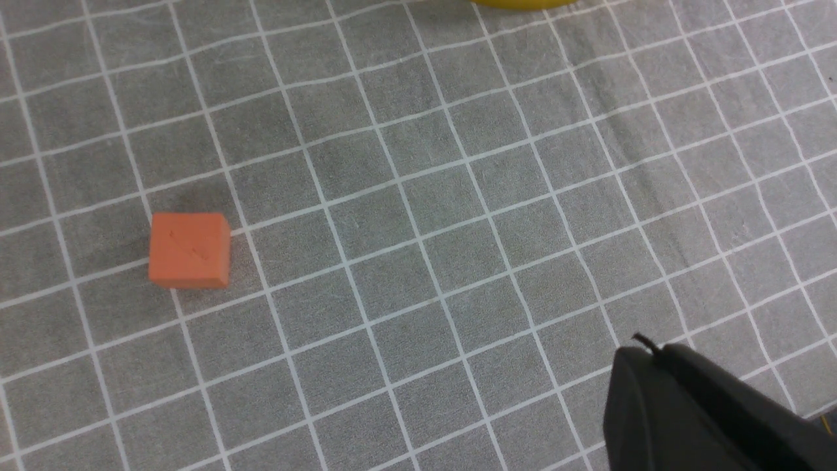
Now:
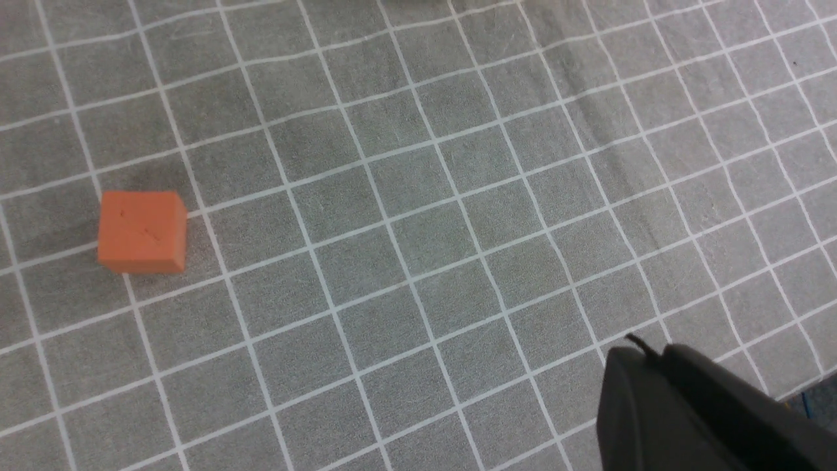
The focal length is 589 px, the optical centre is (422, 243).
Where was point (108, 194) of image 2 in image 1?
[158, 216]
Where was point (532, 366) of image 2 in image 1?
[560, 381]
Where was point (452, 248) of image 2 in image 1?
[482, 265]
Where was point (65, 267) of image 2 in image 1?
[118, 282]
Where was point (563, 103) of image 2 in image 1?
[594, 121]
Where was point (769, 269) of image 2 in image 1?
[800, 287]
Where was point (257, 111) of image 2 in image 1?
[296, 133]
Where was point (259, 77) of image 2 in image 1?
[299, 100]
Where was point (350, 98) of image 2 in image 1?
[385, 119]
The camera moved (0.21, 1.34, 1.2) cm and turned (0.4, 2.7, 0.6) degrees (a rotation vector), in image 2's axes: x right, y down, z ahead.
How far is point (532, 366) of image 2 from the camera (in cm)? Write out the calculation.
In image 1: (560, 381)
Lens distortion: small
With the camera's turn undone = (560, 381) rotated by (-0.4, -2.7, -0.6) degrees = (533, 383)
Parallax in y = 383 - 366 = 17 px
Pixels from centre = 383 - 243 = 140 px
Depth = (focal length · move down - pixels from centre · move ahead) / parallax = (589 · 1.34 - 140 · 1.2) / 17 = (789.26 - 168) / 17 = 621.26 / 17 = 36.5 cm
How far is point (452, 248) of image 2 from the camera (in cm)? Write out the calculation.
In image 1: (482, 265)
Lens distortion: small
With the camera's turn undone = (482, 265) rotated by (-0.4, -2.7, -0.6) degrees = (454, 269)
Parallax in y = 269 - 248 = 21 px
Pixels from centre = 269 - 243 = 26 px
Depth = (focal length · move down - pixels from centre · move ahead) / parallax = (589 · 1.34 - 26 · 1.2) / 21 = (789.26 - 31.2) / 21 = 758.06 / 21 = 36.1 cm
